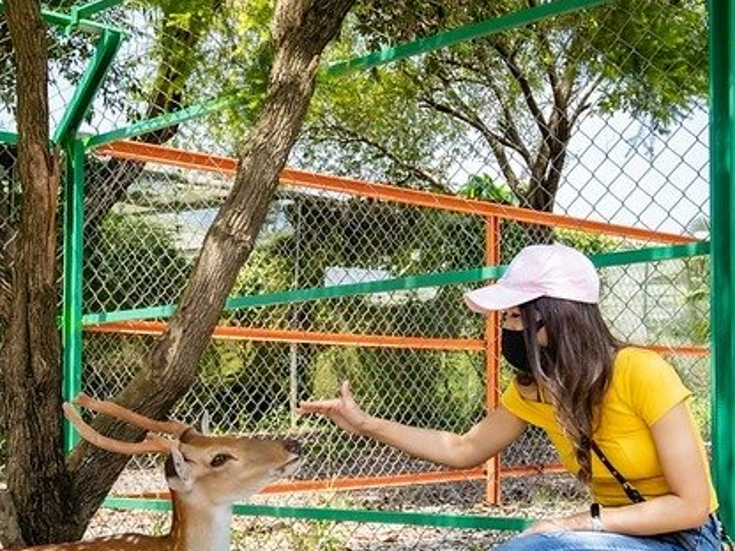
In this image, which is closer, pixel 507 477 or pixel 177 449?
pixel 177 449

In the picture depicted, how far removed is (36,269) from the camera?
4.20 metres

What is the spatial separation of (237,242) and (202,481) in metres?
0.91

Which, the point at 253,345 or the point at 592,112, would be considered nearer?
the point at 592,112

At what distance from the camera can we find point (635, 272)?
7.31 m

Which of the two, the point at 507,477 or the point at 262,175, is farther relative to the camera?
the point at 507,477

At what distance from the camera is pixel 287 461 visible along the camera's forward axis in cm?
348

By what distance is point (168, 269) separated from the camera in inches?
299

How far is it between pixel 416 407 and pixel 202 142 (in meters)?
2.52

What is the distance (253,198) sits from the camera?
4.13 meters

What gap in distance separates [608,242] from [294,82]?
494 cm

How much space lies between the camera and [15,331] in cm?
424

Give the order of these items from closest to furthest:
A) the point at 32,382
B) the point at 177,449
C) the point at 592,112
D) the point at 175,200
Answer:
the point at 177,449
the point at 32,382
the point at 592,112
the point at 175,200

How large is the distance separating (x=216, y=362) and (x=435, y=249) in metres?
1.60

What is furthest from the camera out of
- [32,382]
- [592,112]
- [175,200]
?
[175,200]

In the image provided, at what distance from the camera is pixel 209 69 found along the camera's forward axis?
5.75 m

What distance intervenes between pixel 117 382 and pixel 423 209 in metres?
2.23

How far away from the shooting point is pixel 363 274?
25.3ft

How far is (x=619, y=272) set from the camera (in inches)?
292

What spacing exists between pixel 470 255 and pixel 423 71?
2280 mm

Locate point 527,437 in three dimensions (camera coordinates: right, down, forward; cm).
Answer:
(106, 108, 850)

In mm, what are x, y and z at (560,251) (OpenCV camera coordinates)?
(455, -56, 3018)

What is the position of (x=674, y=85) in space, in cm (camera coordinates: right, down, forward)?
(122, -75, 513)
